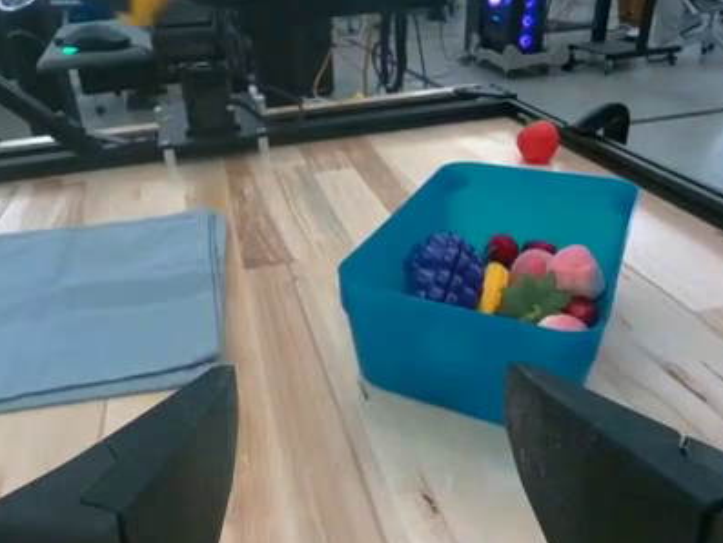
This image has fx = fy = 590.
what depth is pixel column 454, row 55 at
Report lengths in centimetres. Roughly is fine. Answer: Depth: 490 centimetres.
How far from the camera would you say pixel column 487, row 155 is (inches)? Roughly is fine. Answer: 25 inches or so.
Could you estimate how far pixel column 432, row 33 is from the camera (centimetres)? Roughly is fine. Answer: 523 centimetres.
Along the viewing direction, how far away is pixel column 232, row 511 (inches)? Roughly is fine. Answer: 10 inches, roughly.
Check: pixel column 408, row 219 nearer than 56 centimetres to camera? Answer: Yes
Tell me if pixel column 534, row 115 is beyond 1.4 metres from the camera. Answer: No
